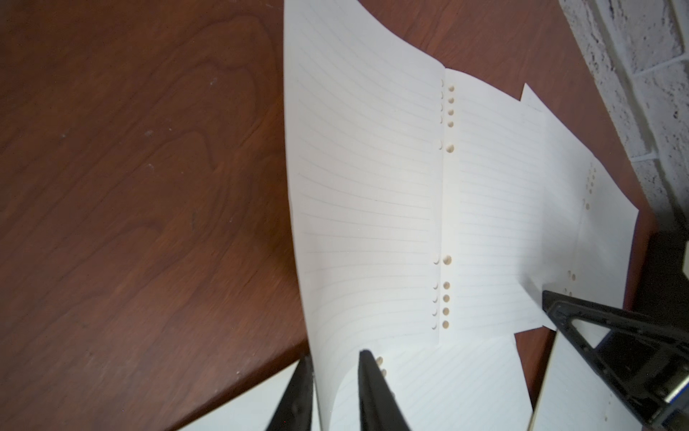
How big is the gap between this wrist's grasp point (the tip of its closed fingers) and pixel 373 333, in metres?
0.077

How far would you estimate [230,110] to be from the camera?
0.136 m

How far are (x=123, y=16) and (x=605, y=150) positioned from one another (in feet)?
1.675

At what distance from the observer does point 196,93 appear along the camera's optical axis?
5.08 inches

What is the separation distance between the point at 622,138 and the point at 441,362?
1.468ft

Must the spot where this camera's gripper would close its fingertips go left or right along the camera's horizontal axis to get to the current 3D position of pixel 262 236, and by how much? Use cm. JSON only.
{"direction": "left", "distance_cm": 4.6}

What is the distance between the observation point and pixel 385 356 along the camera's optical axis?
17.0 centimetres

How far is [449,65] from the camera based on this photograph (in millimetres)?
202

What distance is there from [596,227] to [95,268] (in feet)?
1.606

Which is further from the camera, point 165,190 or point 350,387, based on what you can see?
point 350,387

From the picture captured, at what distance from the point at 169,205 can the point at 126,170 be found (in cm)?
2.3

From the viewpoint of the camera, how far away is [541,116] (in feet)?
0.852

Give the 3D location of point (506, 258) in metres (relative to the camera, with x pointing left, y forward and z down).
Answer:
(-0.157, 0.227, 0.033)

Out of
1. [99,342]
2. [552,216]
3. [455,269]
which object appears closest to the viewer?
[99,342]

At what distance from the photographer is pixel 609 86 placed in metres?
0.339

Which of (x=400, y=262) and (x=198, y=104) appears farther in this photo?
(x=400, y=262)

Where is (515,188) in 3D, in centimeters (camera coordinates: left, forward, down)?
(-17.1, 23.5, -3.0)

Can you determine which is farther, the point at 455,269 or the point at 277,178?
the point at 455,269

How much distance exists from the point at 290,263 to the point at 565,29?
1.326 feet

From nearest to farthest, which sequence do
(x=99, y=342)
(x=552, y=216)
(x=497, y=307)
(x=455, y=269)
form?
(x=99, y=342), (x=455, y=269), (x=497, y=307), (x=552, y=216)

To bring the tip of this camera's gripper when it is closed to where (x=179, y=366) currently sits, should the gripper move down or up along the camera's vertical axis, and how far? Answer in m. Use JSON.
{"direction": "down", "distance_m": 0.021}

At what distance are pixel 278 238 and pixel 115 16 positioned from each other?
127 mm

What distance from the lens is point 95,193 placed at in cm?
11.3

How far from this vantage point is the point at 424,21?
0.190 metres

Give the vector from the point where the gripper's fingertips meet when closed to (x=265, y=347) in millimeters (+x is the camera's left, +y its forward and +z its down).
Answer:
(44, 48, 20)

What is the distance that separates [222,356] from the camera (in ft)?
0.440

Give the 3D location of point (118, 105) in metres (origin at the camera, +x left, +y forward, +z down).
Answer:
(0.107, 0.116, -0.052)
